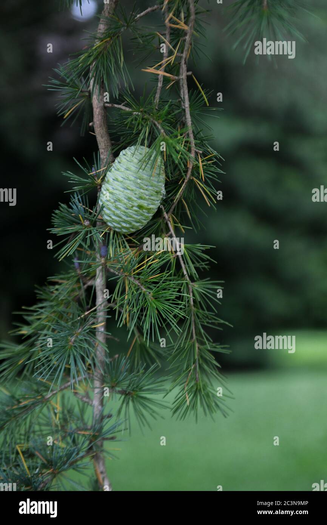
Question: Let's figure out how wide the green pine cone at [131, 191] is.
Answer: The green pine cone at [131, 191]: about 0.055 meters.

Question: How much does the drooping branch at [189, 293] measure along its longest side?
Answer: It measures roughly 0.187 meters.

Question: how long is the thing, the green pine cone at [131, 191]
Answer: Probably 0.081 meters.

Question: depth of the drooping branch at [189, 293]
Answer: Estimated at 0.723 meters.

